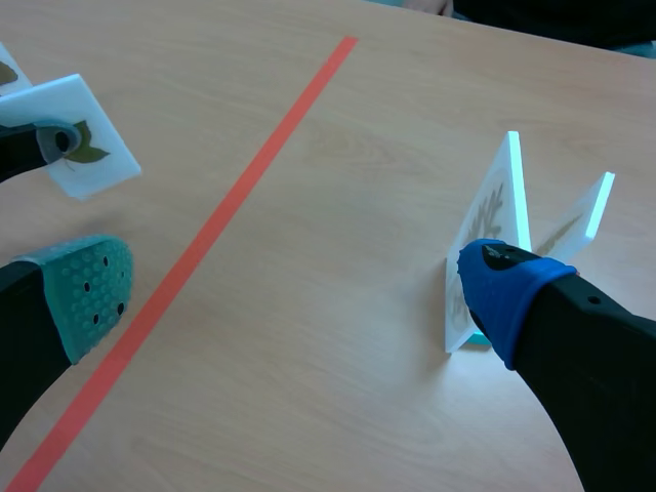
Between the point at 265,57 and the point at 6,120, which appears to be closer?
the point at 6,120

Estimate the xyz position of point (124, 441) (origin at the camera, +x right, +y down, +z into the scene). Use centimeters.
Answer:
(-15.5, 14.6, 29.3)

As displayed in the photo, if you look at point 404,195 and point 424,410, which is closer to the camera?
point 424,410

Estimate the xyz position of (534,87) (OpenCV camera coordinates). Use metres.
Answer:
(0.243, -0.190, 0.482)

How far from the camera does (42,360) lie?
0.08 metres

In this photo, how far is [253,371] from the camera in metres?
0.32

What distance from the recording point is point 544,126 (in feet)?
1.47

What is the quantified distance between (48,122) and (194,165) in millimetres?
165

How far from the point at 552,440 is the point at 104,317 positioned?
0.31m

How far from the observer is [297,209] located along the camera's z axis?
0.40 meters

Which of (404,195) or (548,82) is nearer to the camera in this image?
(404,195)

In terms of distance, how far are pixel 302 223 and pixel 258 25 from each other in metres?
0.35

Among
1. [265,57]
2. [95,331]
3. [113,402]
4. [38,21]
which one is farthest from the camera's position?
[38,21]

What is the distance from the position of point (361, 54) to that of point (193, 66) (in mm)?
221

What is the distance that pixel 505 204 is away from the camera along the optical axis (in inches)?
8.46

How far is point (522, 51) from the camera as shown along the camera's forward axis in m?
0.52

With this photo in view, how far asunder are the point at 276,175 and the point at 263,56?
207 millimetres

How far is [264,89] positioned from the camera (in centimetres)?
49.3

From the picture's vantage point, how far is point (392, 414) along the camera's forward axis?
0.30 meters

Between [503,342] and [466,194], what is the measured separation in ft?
1.07

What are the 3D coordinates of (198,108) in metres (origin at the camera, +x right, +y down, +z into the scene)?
(-0.163, -0.163, 0.478)

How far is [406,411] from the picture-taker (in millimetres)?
299

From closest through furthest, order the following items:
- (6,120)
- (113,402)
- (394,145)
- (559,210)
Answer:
(6,120)
(113,402)
(559,210)
(394,145)
